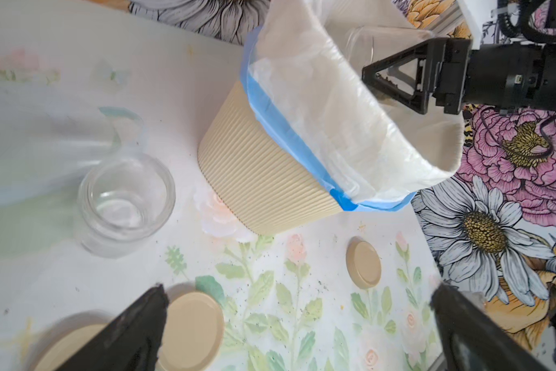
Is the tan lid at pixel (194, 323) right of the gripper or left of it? Left.
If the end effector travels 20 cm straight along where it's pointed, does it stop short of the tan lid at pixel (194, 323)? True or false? False.
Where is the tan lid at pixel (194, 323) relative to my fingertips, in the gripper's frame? Left 13.2 cm / down 23.6 cm / forward 14.3 cm.
